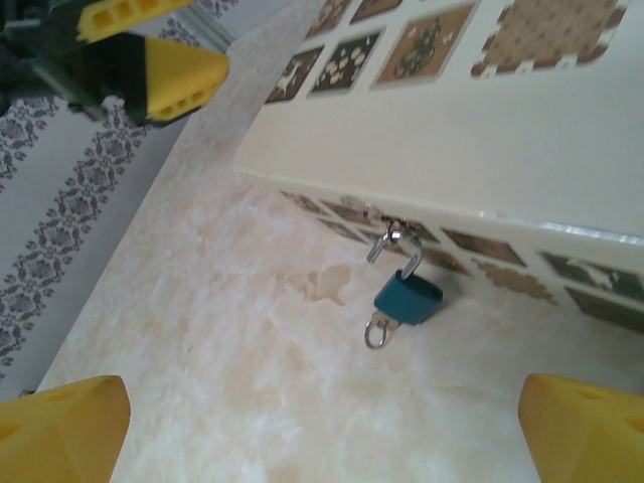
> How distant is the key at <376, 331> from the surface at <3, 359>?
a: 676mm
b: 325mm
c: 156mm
a
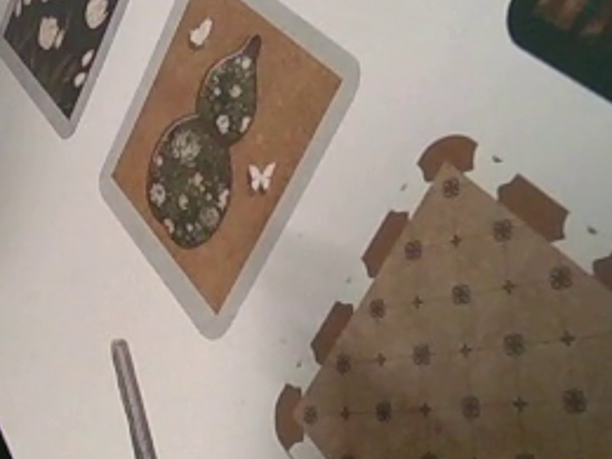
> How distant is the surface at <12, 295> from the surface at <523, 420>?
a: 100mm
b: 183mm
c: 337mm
a
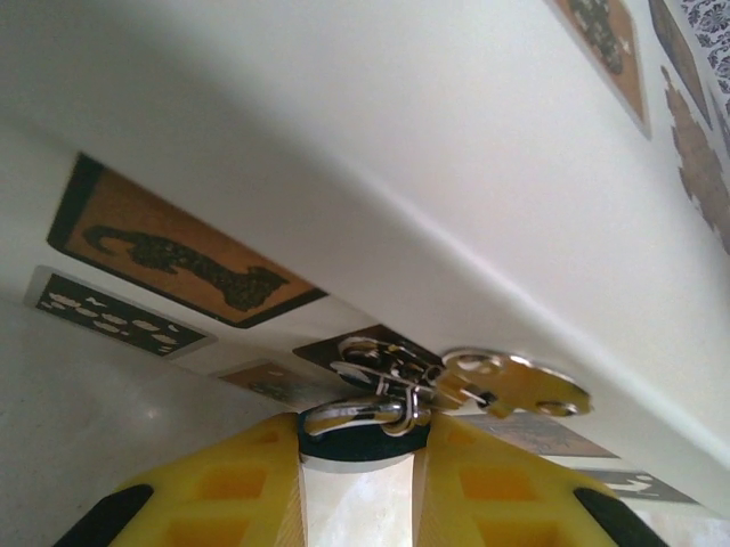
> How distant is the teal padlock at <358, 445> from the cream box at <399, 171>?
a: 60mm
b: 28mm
a
